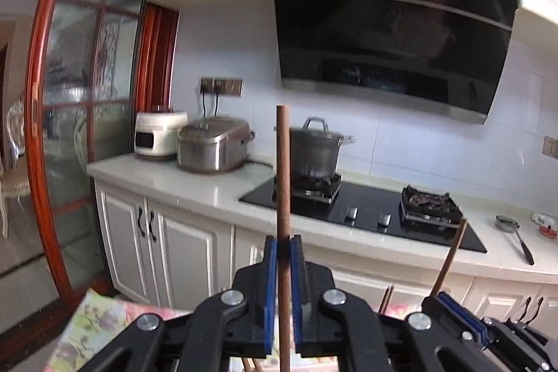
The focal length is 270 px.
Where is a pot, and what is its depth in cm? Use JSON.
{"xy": [313, 148], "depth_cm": 90.4}
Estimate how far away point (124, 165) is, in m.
1.081
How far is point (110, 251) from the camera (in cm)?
112.4
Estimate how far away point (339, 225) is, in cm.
75.6
